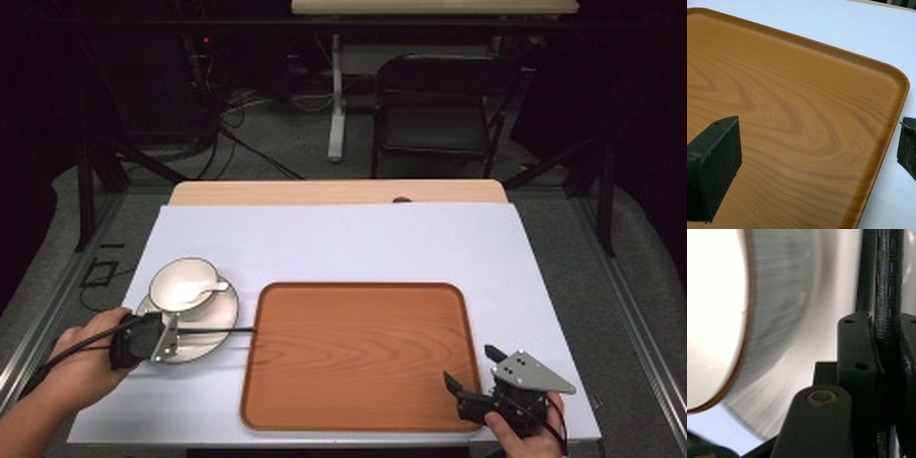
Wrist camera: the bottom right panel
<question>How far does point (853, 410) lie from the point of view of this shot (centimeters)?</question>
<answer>Approx. 7.2 centimeters</answer>
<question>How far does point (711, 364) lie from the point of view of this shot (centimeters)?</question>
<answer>Approx. 17.0 centimeters</answer>
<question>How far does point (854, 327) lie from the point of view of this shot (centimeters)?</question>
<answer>Approx. 9.9 centimeters</answer>
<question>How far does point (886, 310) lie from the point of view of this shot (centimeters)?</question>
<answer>Approx. 9.4 centimeters</answer>
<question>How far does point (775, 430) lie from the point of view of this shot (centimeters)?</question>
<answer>Approx. 18.6 centimeters</answer>
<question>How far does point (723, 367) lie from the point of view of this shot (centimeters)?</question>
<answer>Approx. 16.5 centimeters</answer>
